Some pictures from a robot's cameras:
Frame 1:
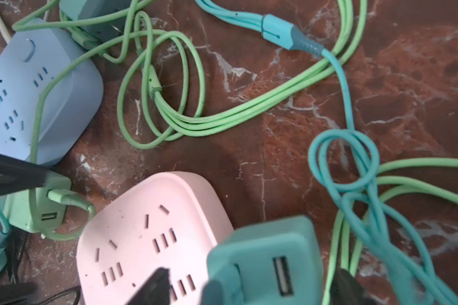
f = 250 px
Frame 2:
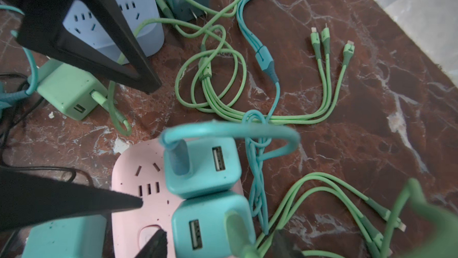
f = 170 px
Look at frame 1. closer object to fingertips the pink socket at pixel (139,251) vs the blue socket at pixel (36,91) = The pink socket
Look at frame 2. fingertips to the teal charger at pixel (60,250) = 10.3 cm
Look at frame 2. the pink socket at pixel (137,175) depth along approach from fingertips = 4.6 cm
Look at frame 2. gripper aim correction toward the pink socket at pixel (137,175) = 6.0 cm left; 0.3 cm up
